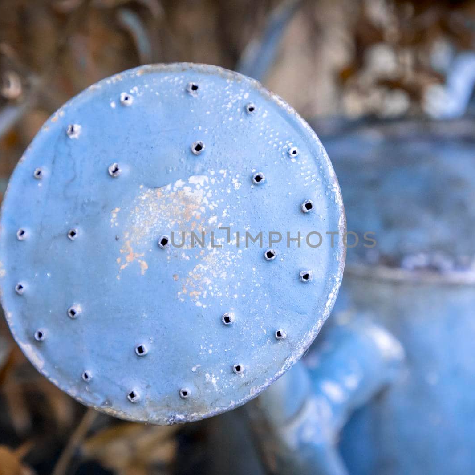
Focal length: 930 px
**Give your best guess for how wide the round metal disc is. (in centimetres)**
11.0 centimetres.

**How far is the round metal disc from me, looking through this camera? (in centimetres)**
28.2 centimetres.

